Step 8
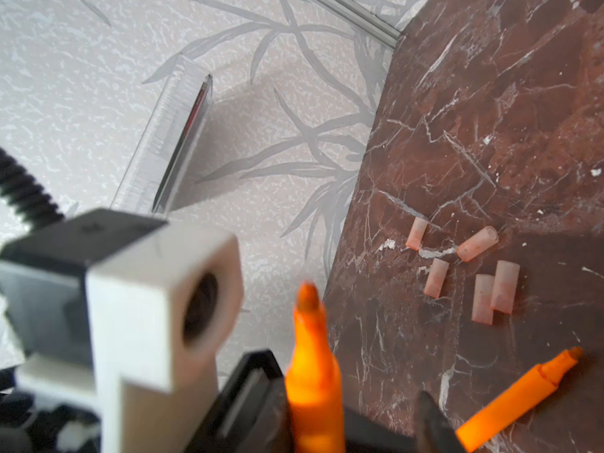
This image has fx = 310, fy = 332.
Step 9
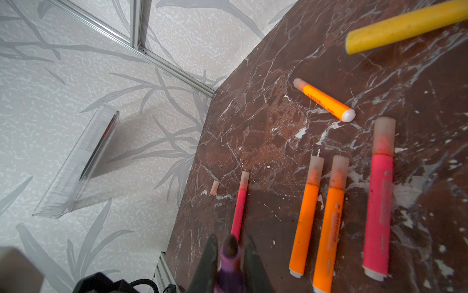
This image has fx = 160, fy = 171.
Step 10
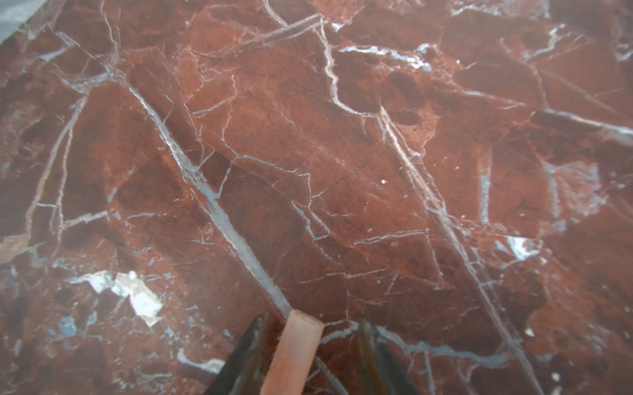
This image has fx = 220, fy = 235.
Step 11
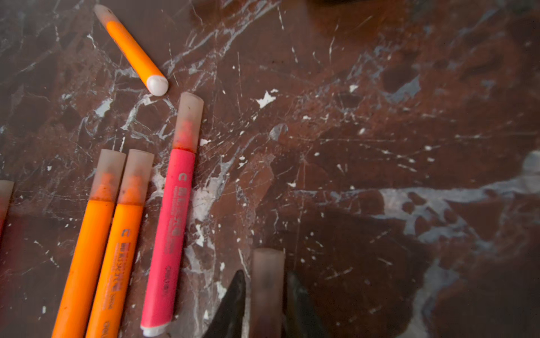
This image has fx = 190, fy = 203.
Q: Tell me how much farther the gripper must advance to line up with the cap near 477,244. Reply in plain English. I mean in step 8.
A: 174 millimetres along the approach axis.
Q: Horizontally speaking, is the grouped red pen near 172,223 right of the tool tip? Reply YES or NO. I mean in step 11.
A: NO
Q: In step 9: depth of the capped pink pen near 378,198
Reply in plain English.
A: Roughly 144 millimetres.
